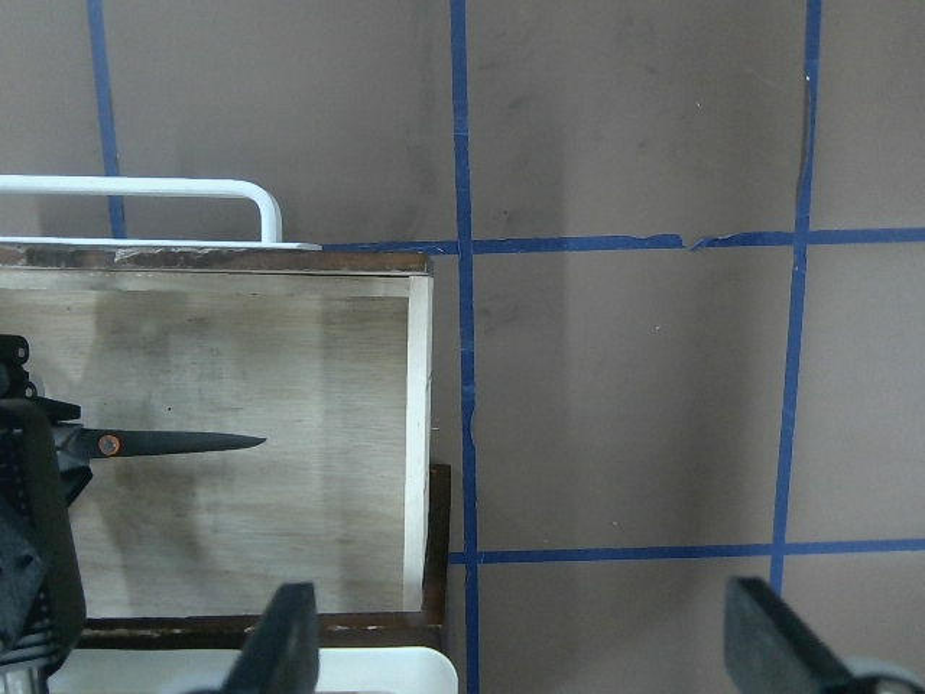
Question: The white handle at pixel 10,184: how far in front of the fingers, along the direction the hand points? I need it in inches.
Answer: 7 inches

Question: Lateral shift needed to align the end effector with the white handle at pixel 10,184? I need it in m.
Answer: left by 0.23 metres

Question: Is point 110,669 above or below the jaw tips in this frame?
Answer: below

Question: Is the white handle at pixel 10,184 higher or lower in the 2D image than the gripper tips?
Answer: higher

